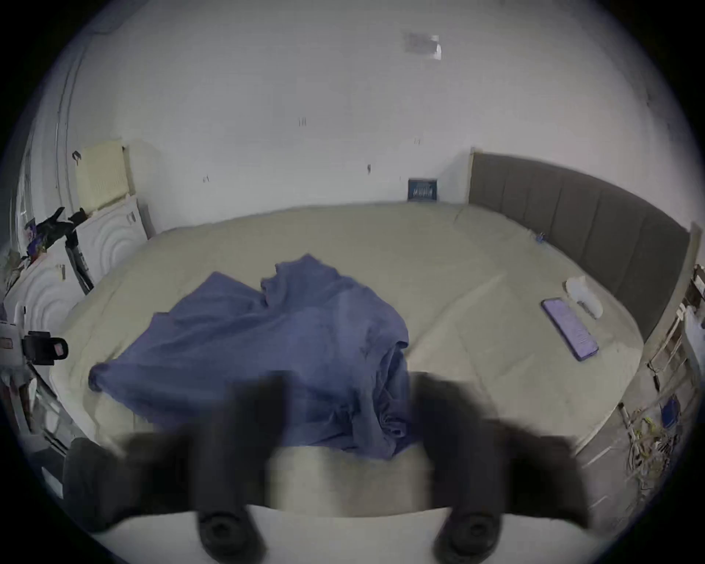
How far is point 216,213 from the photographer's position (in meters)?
1.080

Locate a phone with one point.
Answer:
[570,330]

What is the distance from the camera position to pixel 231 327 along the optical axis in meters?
0.283

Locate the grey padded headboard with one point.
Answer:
(579, 224)

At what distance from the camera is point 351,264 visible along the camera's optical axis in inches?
19.22

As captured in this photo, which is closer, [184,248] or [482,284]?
[482,284]

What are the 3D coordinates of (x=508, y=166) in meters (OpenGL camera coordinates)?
(0.670, 0.498, -0.639)

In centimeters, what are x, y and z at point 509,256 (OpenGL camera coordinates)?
(43.6, 7.3, -47.3)

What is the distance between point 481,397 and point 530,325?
19.3 cm

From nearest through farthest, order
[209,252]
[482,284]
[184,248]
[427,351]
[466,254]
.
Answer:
[427,351], [482,284], [466,254], [209,252], [184,248]

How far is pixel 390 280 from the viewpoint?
0.427m

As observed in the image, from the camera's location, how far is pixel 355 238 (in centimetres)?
62.3

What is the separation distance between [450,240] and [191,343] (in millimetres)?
671

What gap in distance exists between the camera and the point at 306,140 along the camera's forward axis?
913 millimetres

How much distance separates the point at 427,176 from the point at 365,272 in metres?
0.917

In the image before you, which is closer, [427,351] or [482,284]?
[427,351]

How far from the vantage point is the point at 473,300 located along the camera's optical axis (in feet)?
1.172

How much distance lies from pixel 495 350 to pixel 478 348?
1.17 inches

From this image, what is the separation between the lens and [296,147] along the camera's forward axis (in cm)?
93.1
